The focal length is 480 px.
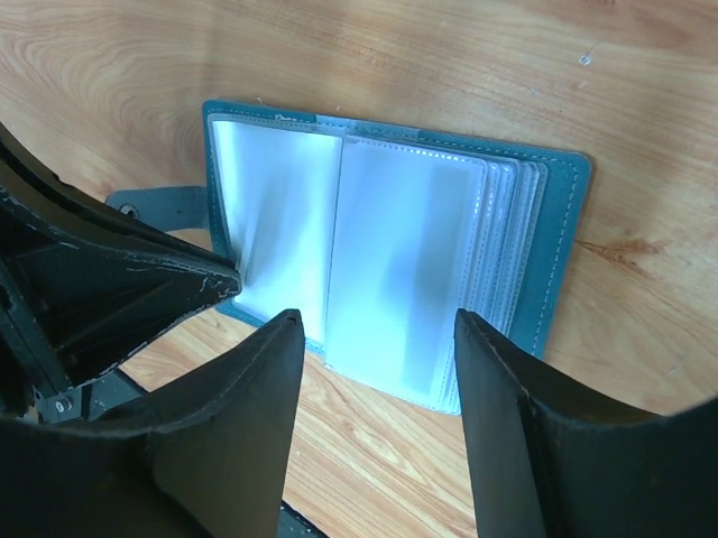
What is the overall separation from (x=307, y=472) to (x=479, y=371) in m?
0.174

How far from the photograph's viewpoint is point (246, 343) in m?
0.115

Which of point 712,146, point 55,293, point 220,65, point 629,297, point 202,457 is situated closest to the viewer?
point 202,457

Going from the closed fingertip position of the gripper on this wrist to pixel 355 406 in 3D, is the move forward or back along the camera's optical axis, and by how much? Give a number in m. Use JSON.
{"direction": "forward", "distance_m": 0.073}

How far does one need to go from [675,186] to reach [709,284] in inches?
1.22

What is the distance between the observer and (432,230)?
0.167 meters

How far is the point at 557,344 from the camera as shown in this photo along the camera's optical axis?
0.548 ft

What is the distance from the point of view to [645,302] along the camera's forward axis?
14.9 centimetres

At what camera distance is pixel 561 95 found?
0.479 feet

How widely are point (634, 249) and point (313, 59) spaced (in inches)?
5.31

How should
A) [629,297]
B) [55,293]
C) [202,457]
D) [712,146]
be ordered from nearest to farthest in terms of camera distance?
[202,457] < [712,146] < [629,297] < [55,293]

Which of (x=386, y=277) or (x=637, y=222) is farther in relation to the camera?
(x=386, y=277)

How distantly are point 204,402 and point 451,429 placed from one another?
0.469ft

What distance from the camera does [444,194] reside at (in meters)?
0.161

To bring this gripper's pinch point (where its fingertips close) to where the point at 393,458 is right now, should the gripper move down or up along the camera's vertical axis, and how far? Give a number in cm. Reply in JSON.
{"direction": "down", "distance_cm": 7.0}

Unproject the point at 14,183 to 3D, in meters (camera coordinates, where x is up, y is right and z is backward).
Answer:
(0.025, -0.099, -0.141)

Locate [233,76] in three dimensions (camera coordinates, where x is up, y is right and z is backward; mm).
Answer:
(83, -54, -210)

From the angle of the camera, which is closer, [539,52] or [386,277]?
[539,52]

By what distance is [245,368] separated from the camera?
97 mm

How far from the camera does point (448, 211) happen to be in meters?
0.162

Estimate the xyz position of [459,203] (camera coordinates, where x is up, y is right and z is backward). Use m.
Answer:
(0.022, 0.034, -0.159)

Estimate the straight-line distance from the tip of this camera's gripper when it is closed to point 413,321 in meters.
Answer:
0.037

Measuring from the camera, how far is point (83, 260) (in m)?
0.170

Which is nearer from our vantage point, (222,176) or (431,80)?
(431,80)

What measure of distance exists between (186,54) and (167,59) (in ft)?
0.043

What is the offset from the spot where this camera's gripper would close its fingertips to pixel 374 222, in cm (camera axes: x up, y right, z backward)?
(3.4, 0.6, -2.7)

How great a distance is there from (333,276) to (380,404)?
6.5cm
